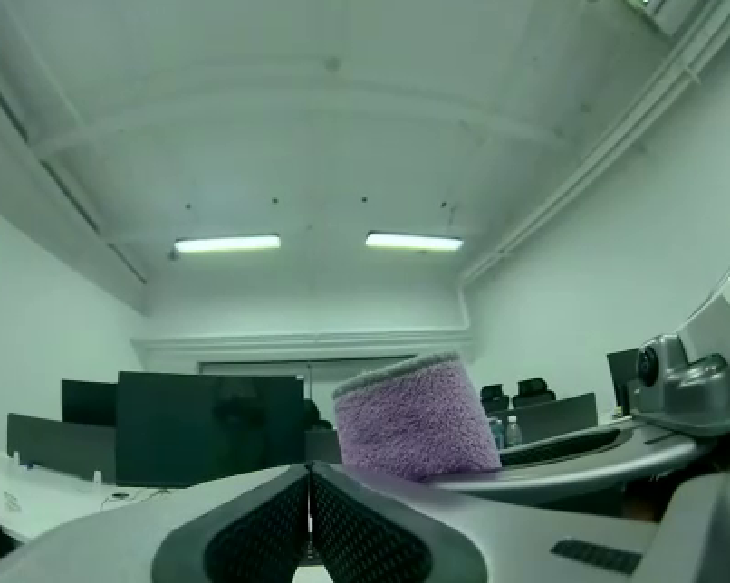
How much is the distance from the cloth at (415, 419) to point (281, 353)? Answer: 3.74 metres.
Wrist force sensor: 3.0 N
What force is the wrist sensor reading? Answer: The wrist force sensor reads 3.0 N.
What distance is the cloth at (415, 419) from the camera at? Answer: 0.11 metres.
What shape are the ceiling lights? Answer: They are long, thin rectangles.
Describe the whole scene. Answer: This is an office-like room with white walls, a pale ceiling and two lit ceiling lights. Dark monitors, desk dividers and chairs are visible beyond the gripper. A fuzzy purple cloth with a grey edge stands out near the middle, just past the gripper's dark fingers.
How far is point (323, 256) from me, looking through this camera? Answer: 4.05 metres.
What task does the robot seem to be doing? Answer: Possibly handling a purple cloth
